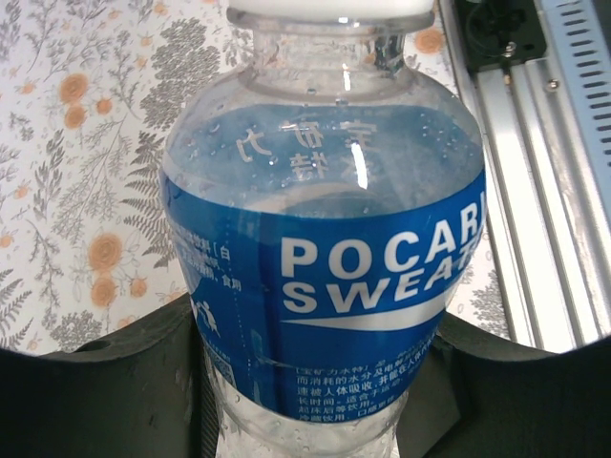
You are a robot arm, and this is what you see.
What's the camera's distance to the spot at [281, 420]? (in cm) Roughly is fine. Maybe 8 centimetres.
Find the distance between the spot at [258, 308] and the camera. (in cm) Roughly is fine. It's about 6 centimetres away.
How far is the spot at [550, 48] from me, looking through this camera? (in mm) I'd estimate 346 millimetres.
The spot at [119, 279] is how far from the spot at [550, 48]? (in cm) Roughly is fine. Straight line: 47 centimetres.
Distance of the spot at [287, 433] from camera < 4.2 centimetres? no
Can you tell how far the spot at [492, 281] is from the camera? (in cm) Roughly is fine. I'd estimate 31 centimetres.
